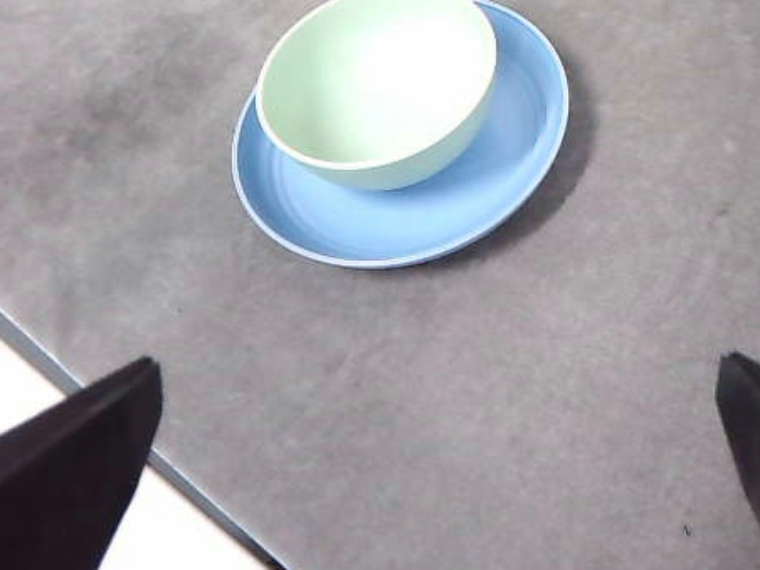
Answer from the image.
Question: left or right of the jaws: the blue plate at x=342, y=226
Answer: Left.

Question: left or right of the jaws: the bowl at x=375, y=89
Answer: Left.

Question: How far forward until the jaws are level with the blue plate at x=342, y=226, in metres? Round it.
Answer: 0.28 metres.

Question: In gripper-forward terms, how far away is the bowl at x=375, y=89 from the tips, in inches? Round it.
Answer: 14 inches.

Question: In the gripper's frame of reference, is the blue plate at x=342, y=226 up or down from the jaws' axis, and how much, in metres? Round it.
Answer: 0.09 metres down.

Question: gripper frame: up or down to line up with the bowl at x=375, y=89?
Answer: Down.

